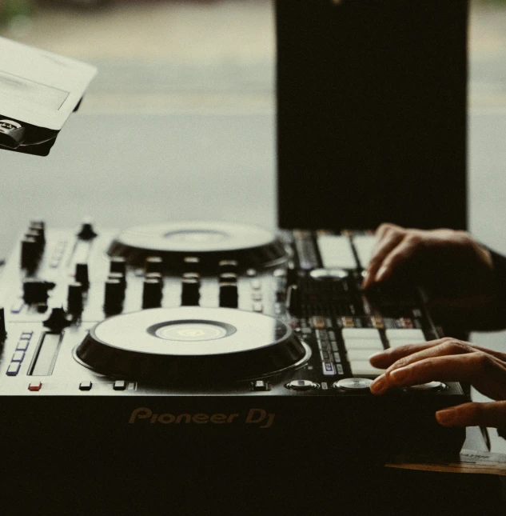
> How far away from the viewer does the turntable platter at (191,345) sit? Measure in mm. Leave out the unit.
1119
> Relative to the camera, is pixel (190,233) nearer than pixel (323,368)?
No.
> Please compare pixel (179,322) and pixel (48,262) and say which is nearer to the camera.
pixel (179,322)
